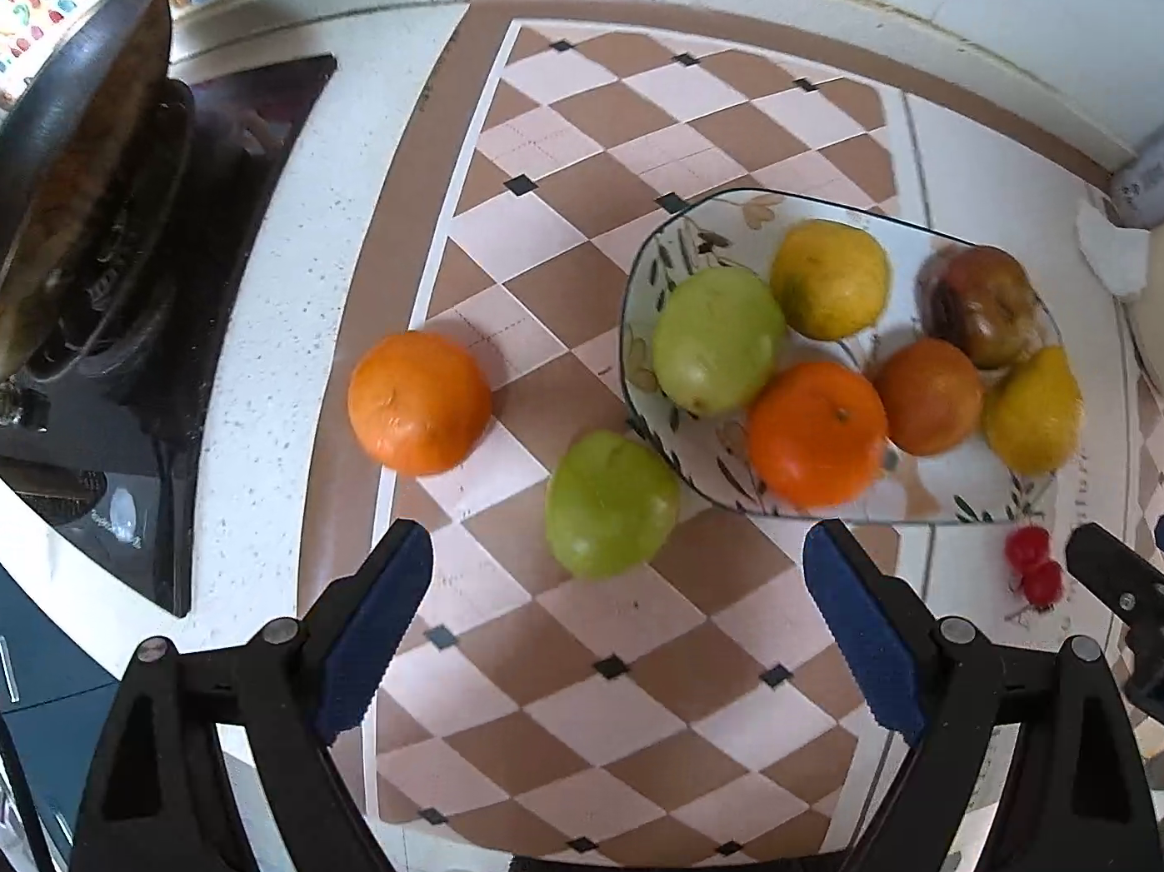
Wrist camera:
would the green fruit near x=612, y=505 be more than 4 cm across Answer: yes
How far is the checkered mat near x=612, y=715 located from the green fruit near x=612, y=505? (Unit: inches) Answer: approx 4.7 in
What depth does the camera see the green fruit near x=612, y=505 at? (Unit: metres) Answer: Looks like 0.186 m.
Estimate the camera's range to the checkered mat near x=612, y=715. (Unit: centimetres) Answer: It's about 21.1 cm away.
